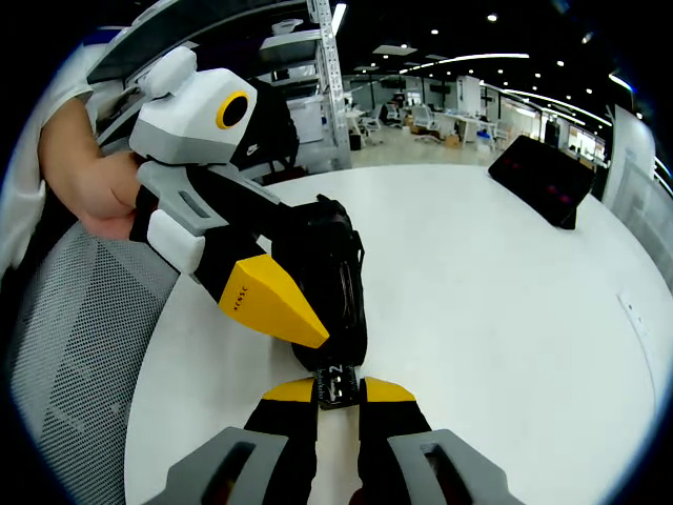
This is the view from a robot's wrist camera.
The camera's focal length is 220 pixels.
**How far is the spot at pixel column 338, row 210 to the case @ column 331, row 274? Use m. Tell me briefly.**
Approximately 0.045 m.

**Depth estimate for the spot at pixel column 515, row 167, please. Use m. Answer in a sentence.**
The depth is 0.313 m.

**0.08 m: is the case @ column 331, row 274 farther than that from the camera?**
yes

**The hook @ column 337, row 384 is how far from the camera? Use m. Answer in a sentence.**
I'd estimate 0.106 m.

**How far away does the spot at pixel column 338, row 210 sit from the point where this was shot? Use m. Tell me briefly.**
About 0.138 m from the camera.

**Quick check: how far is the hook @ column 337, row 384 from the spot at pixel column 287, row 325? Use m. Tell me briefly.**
Around 0.045 m.

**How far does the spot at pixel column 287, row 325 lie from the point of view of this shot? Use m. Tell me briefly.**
Approximately 0.091 m.

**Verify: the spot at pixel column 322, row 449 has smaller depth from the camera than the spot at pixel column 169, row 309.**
yes

